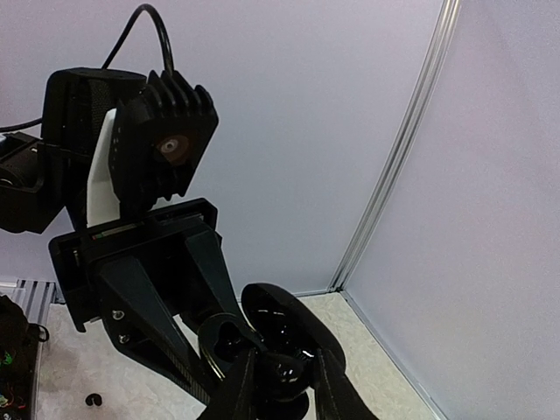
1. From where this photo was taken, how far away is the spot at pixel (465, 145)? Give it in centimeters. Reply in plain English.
Seen from the camera, the spot at pixel (465, 145) lies at a depth of 52.6 centimeters.
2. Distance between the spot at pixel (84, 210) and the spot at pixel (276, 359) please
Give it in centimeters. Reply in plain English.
The direct distance between the spot at pixel (84, 210) and the spot at pixel (276, 359) works out to 15.3 centimeters.
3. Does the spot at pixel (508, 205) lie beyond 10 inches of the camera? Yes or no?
Yes.
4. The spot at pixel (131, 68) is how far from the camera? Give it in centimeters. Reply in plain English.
The z-distance from the camera to the spot at pixel (131, 68) is 38.0 centimeters.
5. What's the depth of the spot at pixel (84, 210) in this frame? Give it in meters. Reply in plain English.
From the lens, the spot at pixel (84, 210) is about 0.163 meters away.
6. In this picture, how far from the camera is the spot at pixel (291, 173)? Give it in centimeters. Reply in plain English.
In camera coordinates, the spot at pixel (291, 173) has a depth of 59.8 centimeters.
